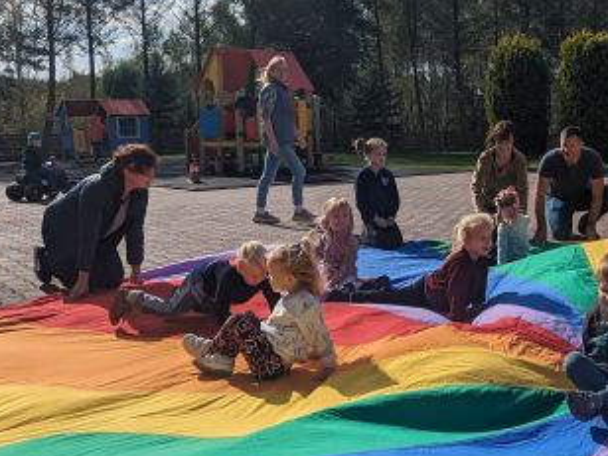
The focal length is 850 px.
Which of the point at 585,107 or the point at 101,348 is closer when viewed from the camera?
the point at 101,348

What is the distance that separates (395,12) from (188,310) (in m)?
37.9

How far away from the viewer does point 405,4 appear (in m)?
40.6

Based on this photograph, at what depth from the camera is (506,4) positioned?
125 ft

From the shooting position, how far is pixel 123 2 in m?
37.2

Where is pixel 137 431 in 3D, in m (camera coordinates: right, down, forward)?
(-0.62, 0.77, 3.38)

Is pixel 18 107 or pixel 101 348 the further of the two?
pixel 18 107

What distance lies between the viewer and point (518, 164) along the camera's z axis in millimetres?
8408

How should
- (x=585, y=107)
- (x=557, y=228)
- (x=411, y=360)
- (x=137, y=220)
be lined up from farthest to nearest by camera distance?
(x=585, y=107) → (x=557, y=228) → (x=137, y=220) → (x=411, y=360)

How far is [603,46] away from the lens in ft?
79.6

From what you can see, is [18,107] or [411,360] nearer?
[411,360]

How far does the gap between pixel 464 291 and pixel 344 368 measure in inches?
58.3

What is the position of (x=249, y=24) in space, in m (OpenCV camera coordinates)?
(-2.37, -9.29, 39.45)

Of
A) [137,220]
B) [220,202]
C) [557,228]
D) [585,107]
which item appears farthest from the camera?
[585,107]

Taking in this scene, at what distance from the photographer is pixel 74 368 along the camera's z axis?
174 inches

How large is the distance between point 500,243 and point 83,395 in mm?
3849

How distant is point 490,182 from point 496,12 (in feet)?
107

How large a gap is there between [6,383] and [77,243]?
6.83 feet

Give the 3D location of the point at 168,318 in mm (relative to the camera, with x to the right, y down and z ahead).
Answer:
(-782, 536, 5257)

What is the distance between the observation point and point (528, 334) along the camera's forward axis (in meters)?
4.23

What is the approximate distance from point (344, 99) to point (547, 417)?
3661cm

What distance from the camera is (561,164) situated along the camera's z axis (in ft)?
27.7

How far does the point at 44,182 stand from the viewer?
16.1 meters
